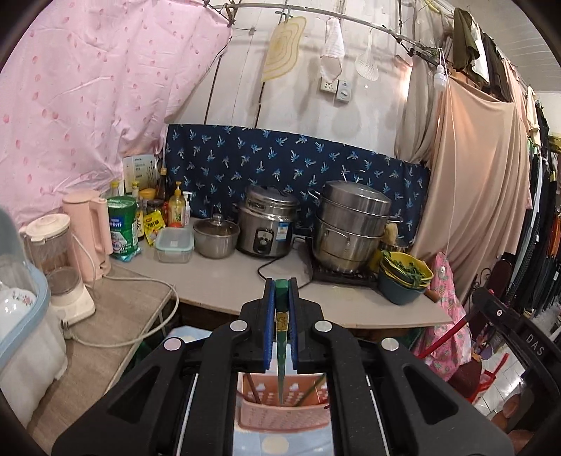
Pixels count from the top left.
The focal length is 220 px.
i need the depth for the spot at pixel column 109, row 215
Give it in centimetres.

53.7

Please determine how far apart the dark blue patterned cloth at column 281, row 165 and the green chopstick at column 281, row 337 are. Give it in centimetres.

96.6

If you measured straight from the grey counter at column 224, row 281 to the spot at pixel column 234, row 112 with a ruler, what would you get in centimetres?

86.3

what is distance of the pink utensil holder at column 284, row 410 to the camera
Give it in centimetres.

23.1

